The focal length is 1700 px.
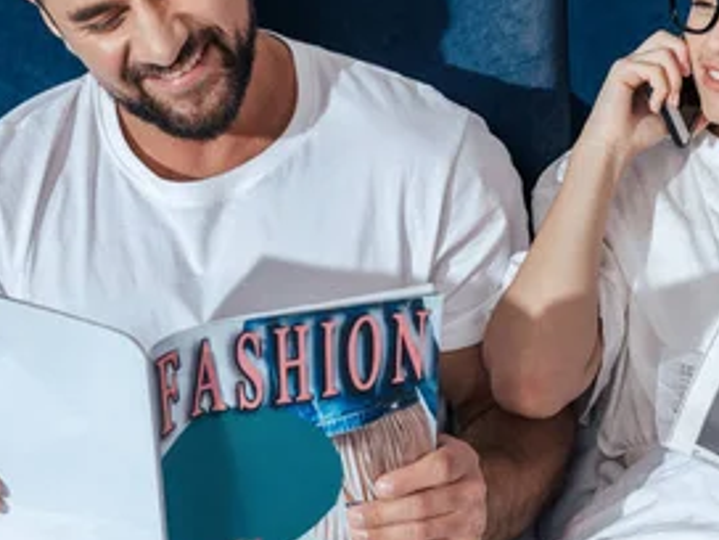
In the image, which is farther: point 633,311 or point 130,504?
point 633,311

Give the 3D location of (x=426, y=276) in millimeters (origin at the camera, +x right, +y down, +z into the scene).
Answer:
(67, 7, 1688)

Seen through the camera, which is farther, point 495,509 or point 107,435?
point 495,509

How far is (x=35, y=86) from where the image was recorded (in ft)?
5.83

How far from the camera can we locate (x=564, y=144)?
1835mm

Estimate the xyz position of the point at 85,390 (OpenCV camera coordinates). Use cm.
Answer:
(-21, 9, 135)

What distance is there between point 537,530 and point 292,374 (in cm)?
52

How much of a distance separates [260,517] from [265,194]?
0.36m

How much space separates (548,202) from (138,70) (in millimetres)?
430

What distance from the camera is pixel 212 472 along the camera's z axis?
4.60 feet

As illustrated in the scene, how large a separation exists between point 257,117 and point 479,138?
0.22 metres

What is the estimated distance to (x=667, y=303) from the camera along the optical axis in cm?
166

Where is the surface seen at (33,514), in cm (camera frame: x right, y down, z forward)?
(-27, 21, 146)

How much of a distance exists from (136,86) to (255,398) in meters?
0.37

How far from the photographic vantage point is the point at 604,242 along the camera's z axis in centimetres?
167

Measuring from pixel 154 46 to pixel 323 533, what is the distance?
0.46 meters

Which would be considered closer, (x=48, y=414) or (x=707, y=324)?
(x=48, y=414)

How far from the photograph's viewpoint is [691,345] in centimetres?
166

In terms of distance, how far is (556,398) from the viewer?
64.2 inches

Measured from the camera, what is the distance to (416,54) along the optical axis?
5.92ft

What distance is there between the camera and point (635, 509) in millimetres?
1630
